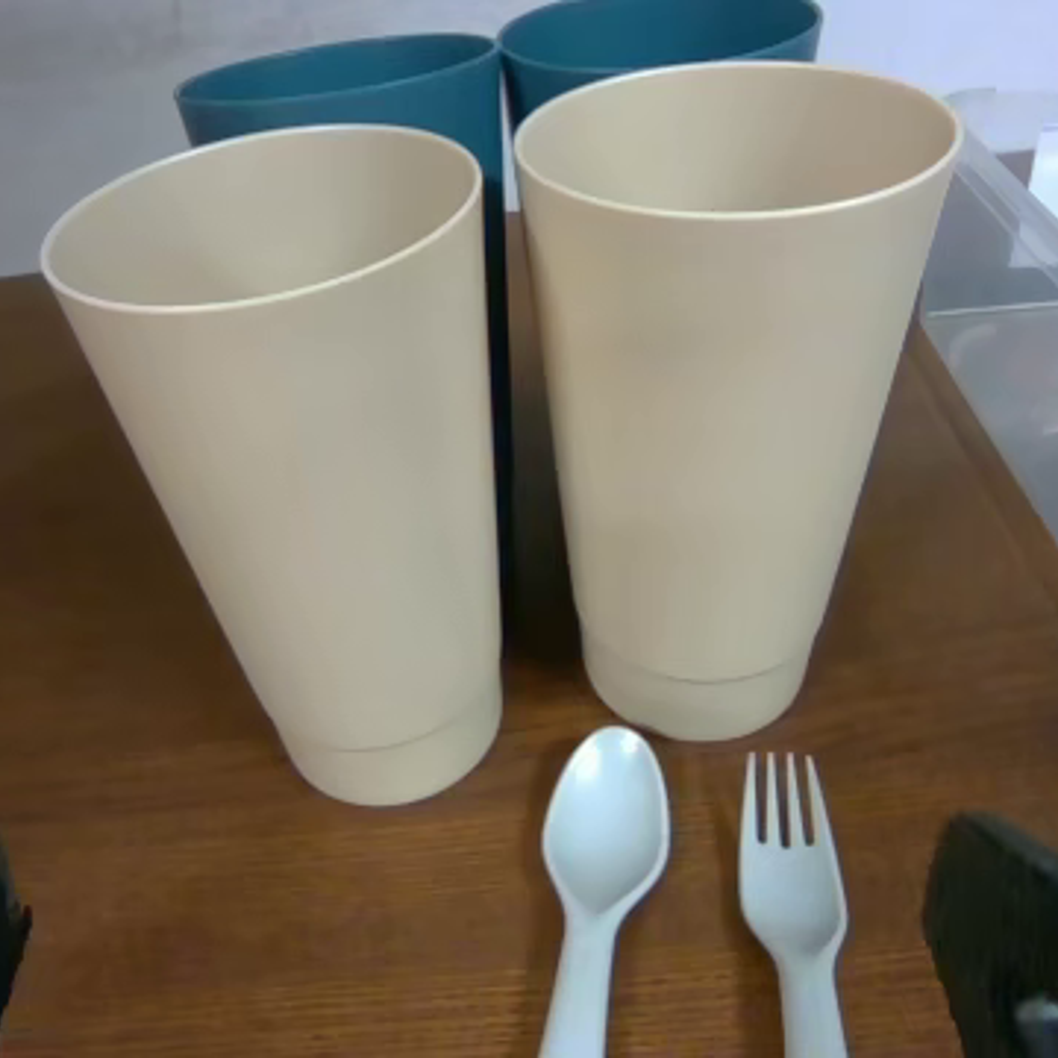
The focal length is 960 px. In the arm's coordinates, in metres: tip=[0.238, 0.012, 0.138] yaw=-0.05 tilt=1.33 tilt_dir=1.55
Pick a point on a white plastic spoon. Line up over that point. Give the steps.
White plastic spoon: at (606, 821)
Spot straight below the gripper: below the picture
Error right in the picture ≈ 0.019 m
Error up in the picture ≈ 0.095 m
Picture right, in the arm's axes = (cos(yaw), sin(yaw)) = (cos(-0.05), sin(-0.05)) = (0.999, -0.050)
Picture up, in the arm's axes = (-sin(yaw), cos(yaw)) = (0.050, 0.999)
Move = error right · picture right + error up · picture up = 0.019 · (0.999, -0.050) + 0.095 · (0.050, 0.999) = (0.024, 0.094) m
Goal = tip + move = (0.238, 0.012) + (0.024, 0.094) = (0.262, 0.106) m
Distance to move = √(0.024² + 0.094²) = 0.097 m
Lined up before the move (within 0.02 m)? 0.097 ≥ 0.02, so no
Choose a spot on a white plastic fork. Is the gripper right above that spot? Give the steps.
White plastic fork: at (789, 862)
Spot straight below the gripper: below the picture
Error right in the picture ≈ 0.065 m
Error up in the picture ≈ 0.082 m
Picture right, in the arm's axes = (cos(yaw), sin(yaw)) = (cos(-0.05), sin(-0.05)) = (0.999, -0.050)
Picture up, in the arm's axes = (-sin(yaw), cos(yaw)) = (0.050, 0.999)
Move = error right · picture right + error up · picture up = 0.065 · (0.999, -0.050) + 0.082 · (0.050, 0.999) = (0.069, 0.079) m
Goal = tip + move = (0.238, 0.012) + (0.069, 0.079) = (0.307, 0.091) m
Distance to move = √(0.069² + 0.079²) = 0.105 m
Lined up (within 0.02 m)? 0.105 ≥ 0.02, so no
